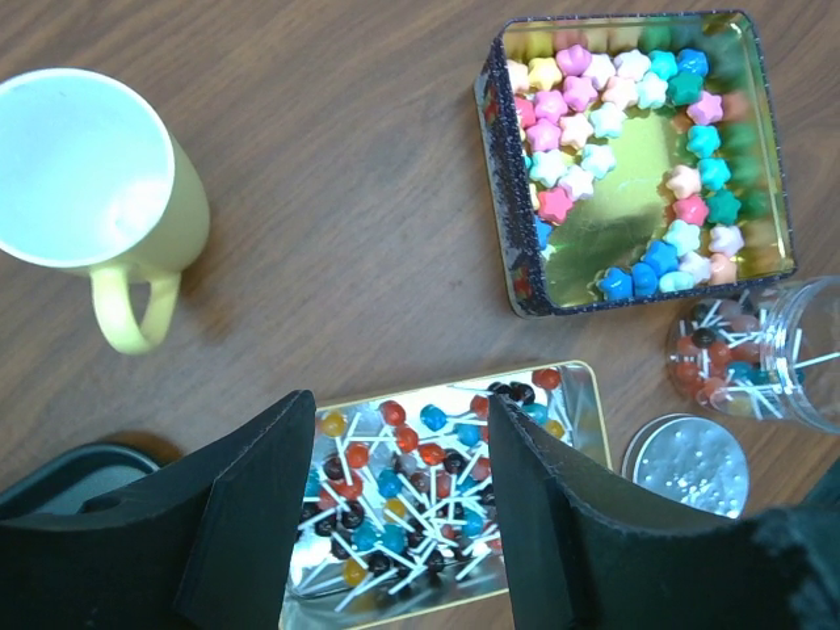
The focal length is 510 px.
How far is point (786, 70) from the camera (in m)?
0.382
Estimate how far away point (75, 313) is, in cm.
29.2
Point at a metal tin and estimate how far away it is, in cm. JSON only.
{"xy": [605, 232], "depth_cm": 34.4}
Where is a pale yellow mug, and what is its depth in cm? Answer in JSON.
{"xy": [103, 200], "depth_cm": 28.3}
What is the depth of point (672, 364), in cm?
34.7
